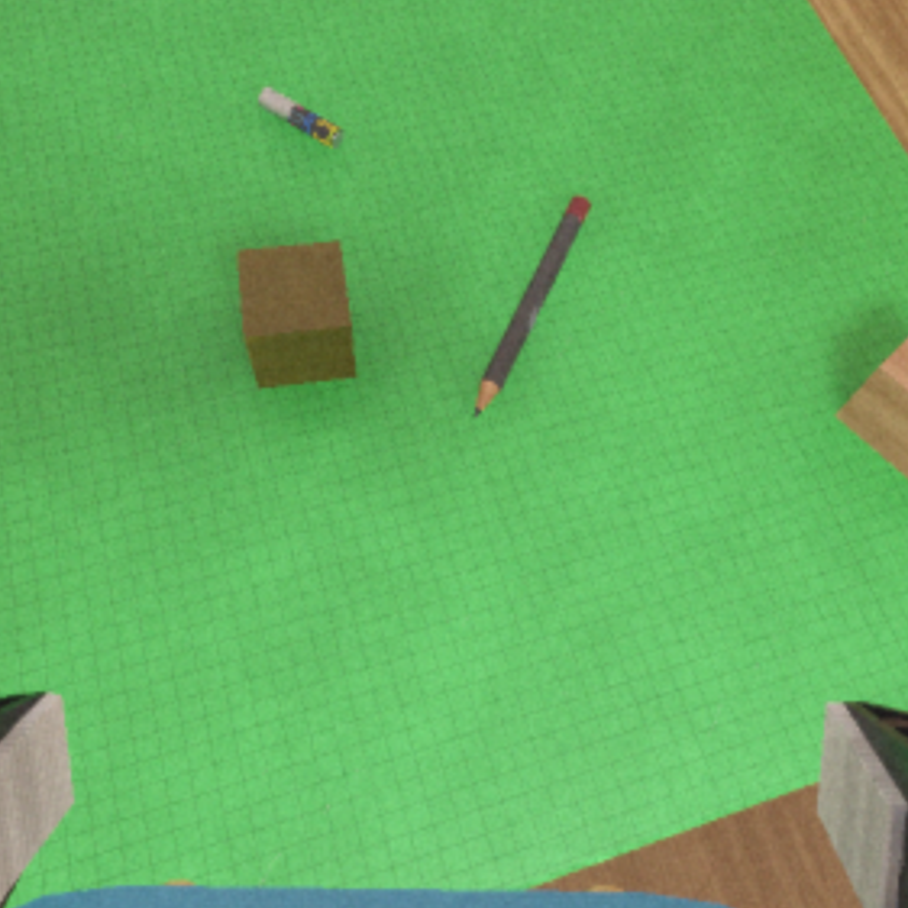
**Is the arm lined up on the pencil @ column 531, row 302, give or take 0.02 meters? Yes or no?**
no

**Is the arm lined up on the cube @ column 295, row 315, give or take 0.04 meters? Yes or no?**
no

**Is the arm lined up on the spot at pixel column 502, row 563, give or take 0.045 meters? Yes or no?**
no

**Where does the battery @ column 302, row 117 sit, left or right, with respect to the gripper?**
I'd say left.

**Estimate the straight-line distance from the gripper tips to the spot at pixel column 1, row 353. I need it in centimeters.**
Around 33.4 centimeters, I'd say.

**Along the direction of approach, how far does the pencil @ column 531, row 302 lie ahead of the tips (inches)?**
11.8 inches in the pointing direction.

